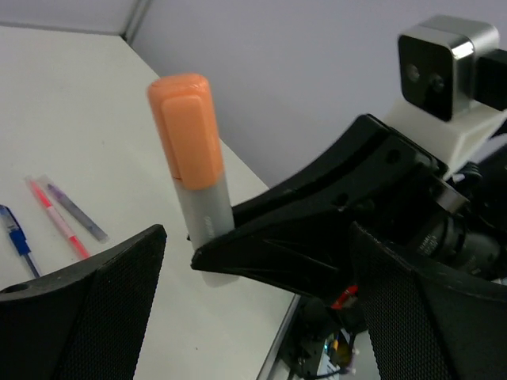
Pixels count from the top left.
The orange cap at 180,98 has a width of 2.2 centimetres.
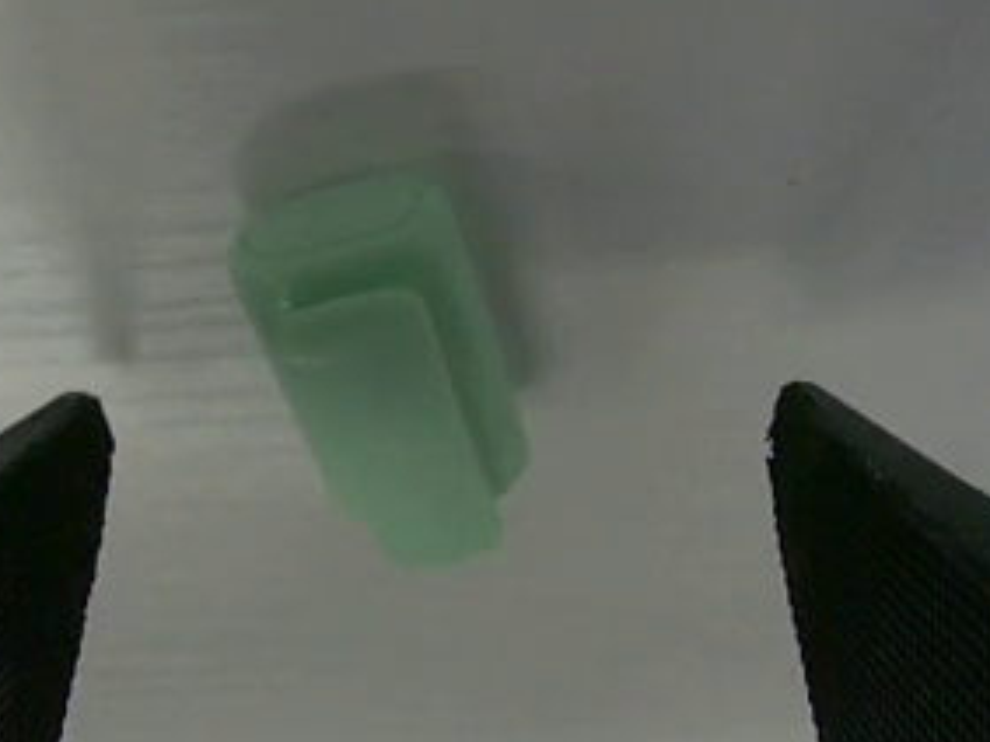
The mint green pen cap at 358,278 has a width of 2.3 centimetres.
